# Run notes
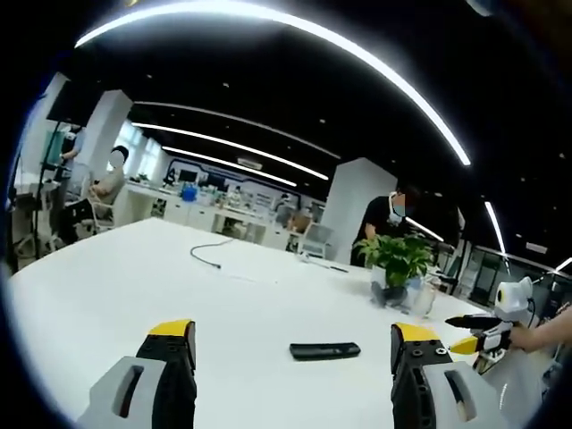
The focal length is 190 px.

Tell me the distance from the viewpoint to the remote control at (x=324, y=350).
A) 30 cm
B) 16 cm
A
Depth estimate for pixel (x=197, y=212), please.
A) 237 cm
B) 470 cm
A
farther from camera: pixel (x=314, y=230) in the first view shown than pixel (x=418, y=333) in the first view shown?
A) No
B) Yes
B
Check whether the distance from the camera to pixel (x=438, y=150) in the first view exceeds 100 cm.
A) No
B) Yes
B
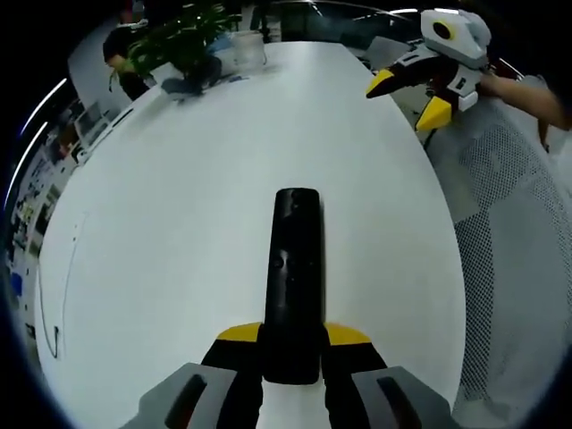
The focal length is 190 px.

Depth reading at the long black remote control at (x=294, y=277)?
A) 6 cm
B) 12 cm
B
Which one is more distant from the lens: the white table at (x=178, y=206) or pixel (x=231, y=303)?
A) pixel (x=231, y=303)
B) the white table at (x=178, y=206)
B
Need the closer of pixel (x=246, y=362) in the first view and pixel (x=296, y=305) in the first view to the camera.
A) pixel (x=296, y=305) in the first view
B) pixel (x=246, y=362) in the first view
B
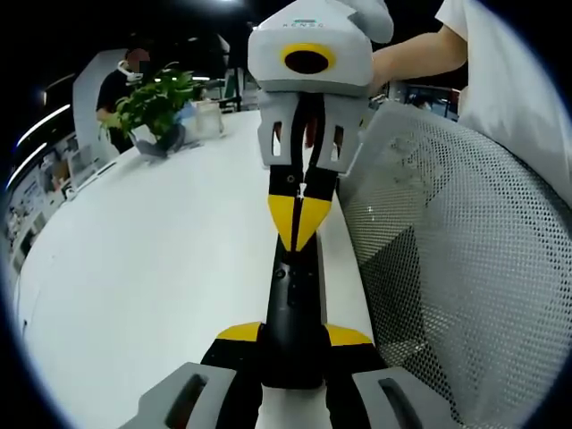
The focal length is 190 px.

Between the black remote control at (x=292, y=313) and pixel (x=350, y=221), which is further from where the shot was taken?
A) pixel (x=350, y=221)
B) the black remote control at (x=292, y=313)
A
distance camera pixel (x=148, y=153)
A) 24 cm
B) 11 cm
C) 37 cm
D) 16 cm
C
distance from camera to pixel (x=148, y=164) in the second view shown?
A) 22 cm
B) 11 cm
A
